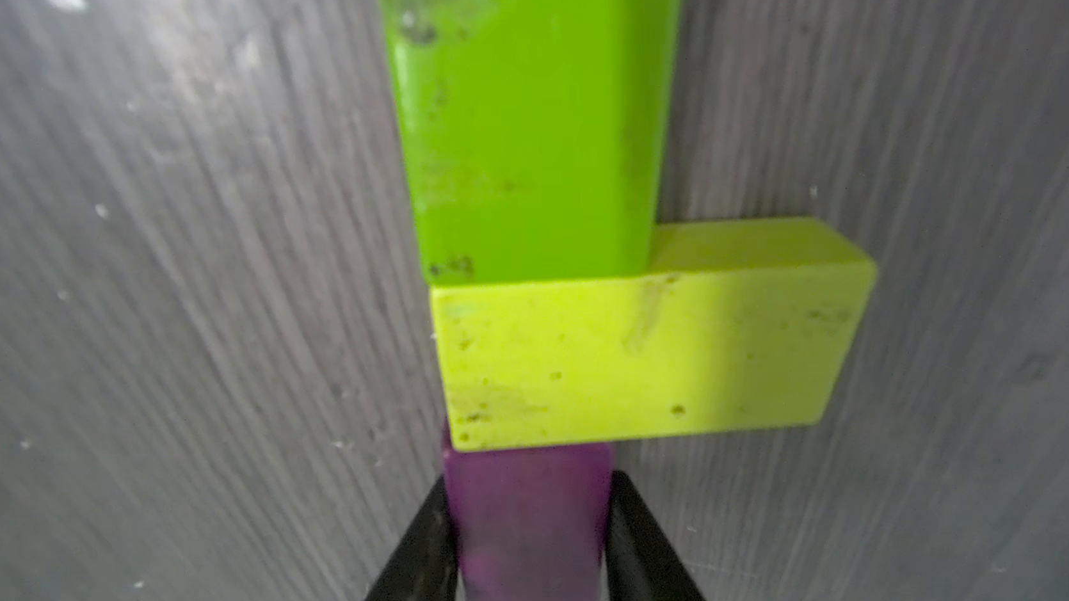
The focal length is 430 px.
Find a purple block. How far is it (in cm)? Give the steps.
Location: (526, 498)
Endpoints: (457, 530), (604, 539)
Size in the image = √((604 − 457)² + (539 − 530)²) = 147 px
Actual size ≈ 2.8 cm
Distance from the camera = focal length × actual size / size in the image = 430 × 2.8 / 147 = 8.2 cm
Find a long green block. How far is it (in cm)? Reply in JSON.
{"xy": [556, 216], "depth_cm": 5.1}
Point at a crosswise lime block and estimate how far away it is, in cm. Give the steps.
Location: (701, 346)
Endpoints: (437, 348), (861, 315)
Size in the image = √((861 − 437)² + (348 − 315)²) = 425 px
Actual size ≈ 5.9 cm
Distance from the camera = focal length × actual size / size in the image = 430 × 5.9 / 425 = 6.0 cm
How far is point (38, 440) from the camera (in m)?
0.079
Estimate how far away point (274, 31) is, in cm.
5.3
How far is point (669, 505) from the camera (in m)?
0.096
